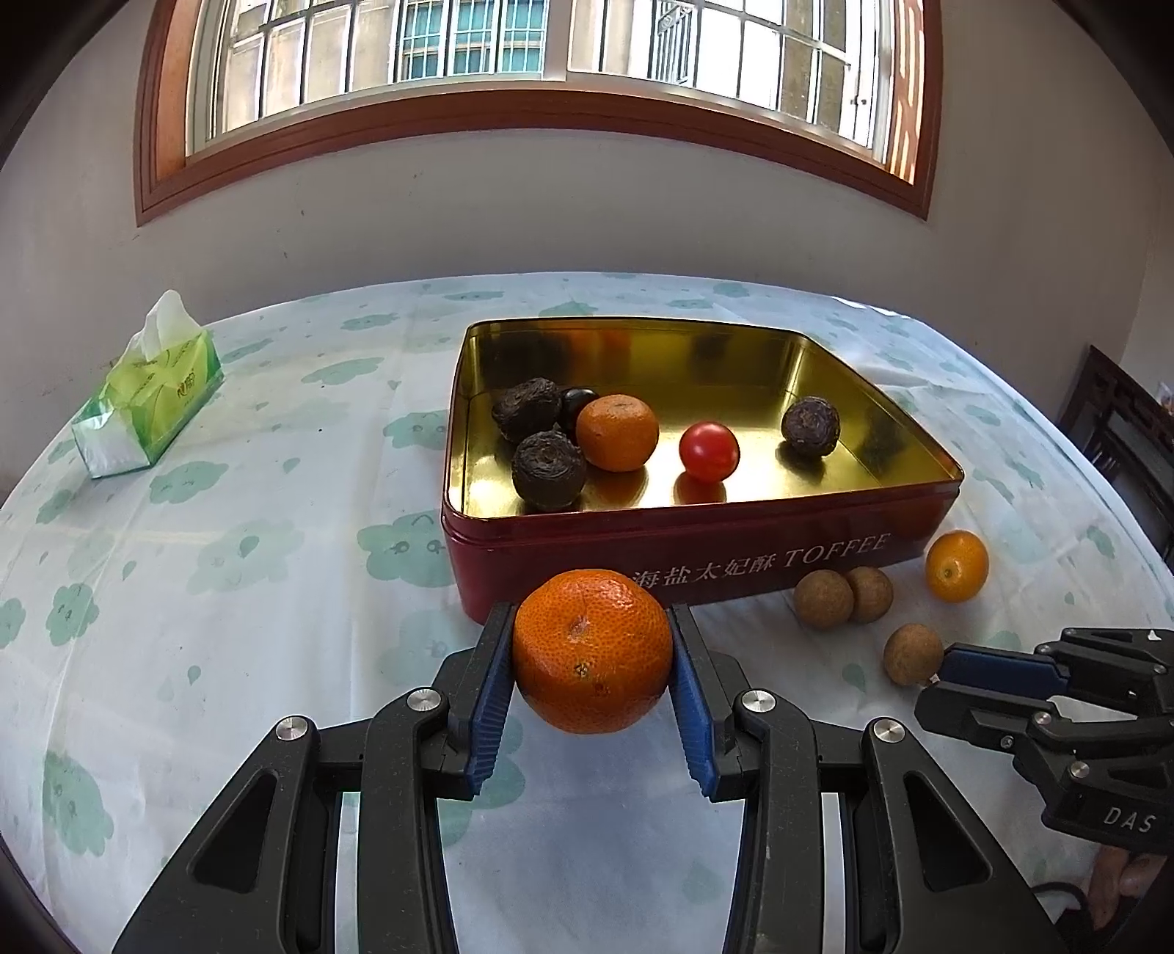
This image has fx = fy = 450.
**Question:** Quick one: is the red tomato at [708, 450] farther from the lens than the red toffee tin at [698, 543], or closer?
**Answer:** farther

**Question:** Would you say the red tomato at [708, 450] is wider than 2 cm? Write 1 for yes and 0 for no.
**Answer:** 1

